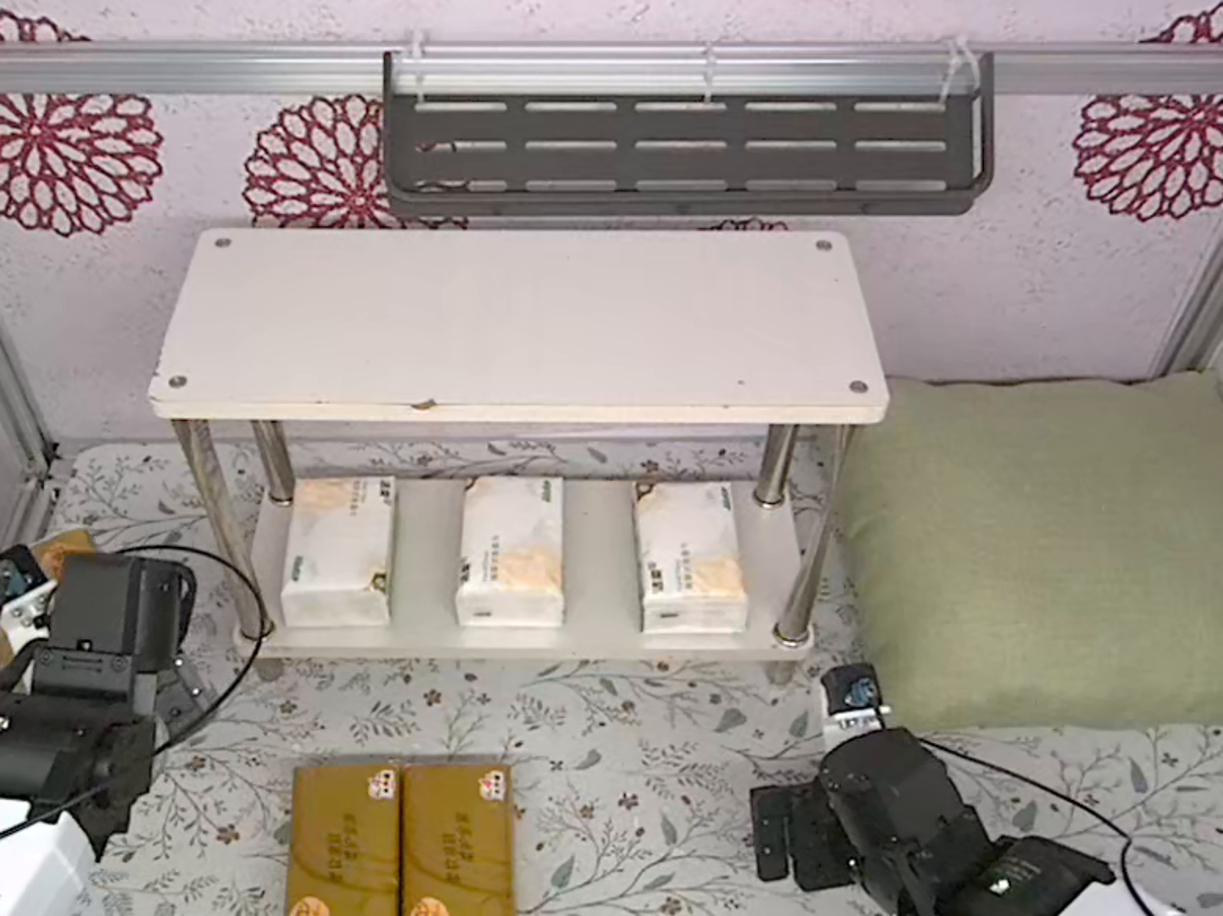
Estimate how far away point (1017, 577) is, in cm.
96.2
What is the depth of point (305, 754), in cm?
100.6
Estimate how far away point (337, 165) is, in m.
1.036
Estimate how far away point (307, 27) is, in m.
0.945
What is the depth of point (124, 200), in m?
1.055
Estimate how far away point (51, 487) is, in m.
1.242
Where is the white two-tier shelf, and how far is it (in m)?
(450, 445), 1.249 m
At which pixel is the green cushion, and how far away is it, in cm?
(1030, 555), 98.2 cm
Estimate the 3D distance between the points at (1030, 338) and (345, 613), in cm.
74.5
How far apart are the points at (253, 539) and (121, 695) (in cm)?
53.0
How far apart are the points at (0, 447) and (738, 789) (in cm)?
83.4
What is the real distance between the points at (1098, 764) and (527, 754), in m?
0.487
